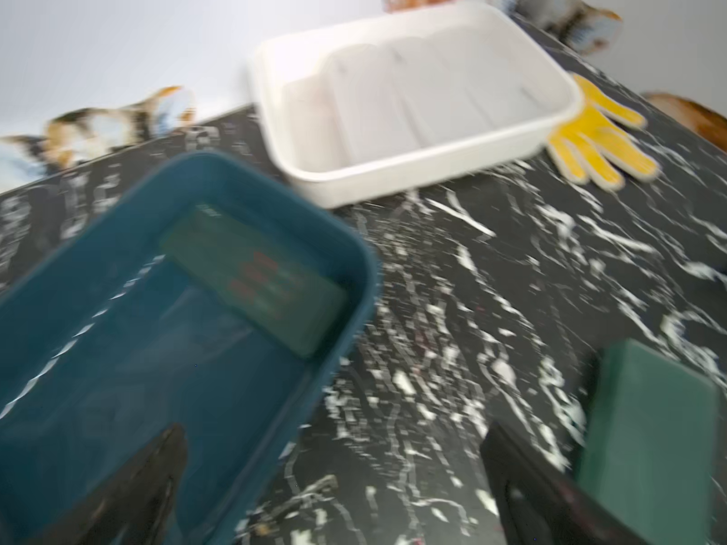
**Question:** Relative to the camera, is pixel column 290, row 397 farther off than pixel column 55, row 151?
A) No B) Yes
**Answer:** A

**Question:** Where along the depth axis is pixel column 293, row 520, counting from the camera?
A) 16 in B) 47 in C) 27 in D) 9 in
**Answer:** D

**Question:** what depth is the teal box at pixel column 54, row 291 at
A) 14 in B) 20 in C) 10 in D) 30 in
**Answer:** C

**Question:** So how far away from us is pixel column 590, row 503 in this picture?
A) 10 in B) 5 in C) 19 in D) 3 in
**Answer:** D

